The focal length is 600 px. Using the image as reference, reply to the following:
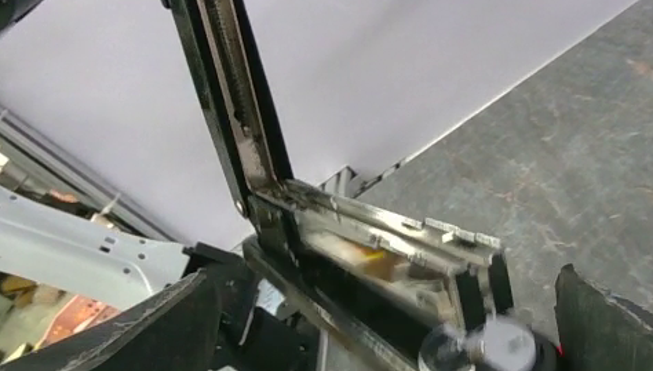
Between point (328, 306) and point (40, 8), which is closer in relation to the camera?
point (328, 306)

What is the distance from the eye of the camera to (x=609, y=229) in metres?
0.411

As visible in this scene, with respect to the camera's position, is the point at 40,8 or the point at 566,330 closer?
the point at 566,330

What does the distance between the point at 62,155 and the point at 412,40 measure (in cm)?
49.4

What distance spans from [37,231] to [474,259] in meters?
0.452

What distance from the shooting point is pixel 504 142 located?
1.919ft

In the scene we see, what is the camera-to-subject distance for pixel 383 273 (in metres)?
0.156

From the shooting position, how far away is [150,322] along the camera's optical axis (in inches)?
4.34

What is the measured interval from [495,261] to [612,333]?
0.090 feet

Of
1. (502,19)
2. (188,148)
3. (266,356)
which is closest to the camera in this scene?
(266,356)

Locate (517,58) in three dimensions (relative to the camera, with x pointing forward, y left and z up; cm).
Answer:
(70.0, -23.0, 15.2)

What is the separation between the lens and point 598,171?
0.458 meters

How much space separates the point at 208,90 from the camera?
8.72 inches

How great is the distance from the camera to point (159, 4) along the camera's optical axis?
2.343 feet

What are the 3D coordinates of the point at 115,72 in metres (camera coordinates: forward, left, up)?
(0.771, 0.256, 0.138)

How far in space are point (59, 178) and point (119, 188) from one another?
0.075 metres

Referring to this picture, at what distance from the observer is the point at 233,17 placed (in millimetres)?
217

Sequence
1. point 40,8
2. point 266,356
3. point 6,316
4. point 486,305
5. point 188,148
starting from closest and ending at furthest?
1. point 486,305
2. point 266,356
3. point 40,8
4. point 188,148
5. point 6,316

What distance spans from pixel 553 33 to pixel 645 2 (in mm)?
125

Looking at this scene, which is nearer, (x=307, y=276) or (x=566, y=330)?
(x=566, y=330)

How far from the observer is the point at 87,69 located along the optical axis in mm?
773

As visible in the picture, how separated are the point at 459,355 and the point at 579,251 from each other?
0.330 meters

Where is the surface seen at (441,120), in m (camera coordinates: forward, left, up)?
(0.763, -0.150, 0.083)
